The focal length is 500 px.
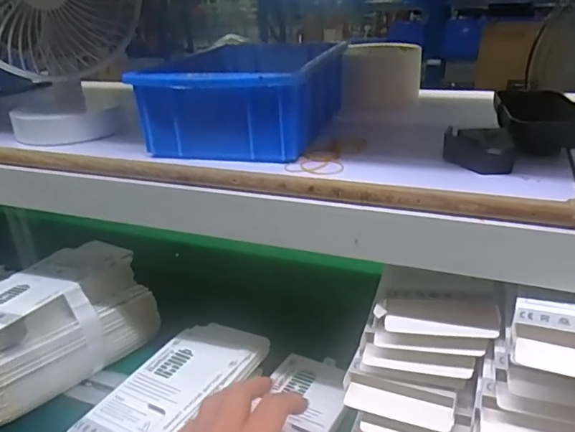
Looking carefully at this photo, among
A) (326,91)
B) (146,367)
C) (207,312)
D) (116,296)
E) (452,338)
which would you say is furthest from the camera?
(207,312)

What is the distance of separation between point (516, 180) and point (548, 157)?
0.212 feet

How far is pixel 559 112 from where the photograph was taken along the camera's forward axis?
1.209 ft

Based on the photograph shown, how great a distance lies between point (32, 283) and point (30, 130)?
0.518 ft

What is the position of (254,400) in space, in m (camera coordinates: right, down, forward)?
(-0.023, 0.126, 0.344)

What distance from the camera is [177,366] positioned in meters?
0.460

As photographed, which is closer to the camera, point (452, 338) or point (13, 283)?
point (452, 338)

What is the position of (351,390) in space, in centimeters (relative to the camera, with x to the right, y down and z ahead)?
(4.7, 12.8, 36.9)

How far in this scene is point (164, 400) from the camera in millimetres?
424

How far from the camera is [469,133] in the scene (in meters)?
0.346

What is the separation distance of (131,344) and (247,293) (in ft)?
1.350

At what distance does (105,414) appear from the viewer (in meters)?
0.422

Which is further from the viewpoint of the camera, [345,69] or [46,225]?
[46,225]

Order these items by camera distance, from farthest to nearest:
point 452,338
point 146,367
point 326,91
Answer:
point 146,367
point 326,91
point 452,338

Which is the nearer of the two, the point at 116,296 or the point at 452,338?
the point at 452,338

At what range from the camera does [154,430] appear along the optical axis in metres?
0.392

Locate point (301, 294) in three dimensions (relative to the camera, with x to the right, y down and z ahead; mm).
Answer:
(25, 140, 896)

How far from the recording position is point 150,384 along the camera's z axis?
0.446 metres

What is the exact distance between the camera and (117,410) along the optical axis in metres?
0.423

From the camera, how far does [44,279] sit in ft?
1.672

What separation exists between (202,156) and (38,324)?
0.246 m

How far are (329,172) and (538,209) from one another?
0.129 metres

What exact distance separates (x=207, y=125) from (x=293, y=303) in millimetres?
572
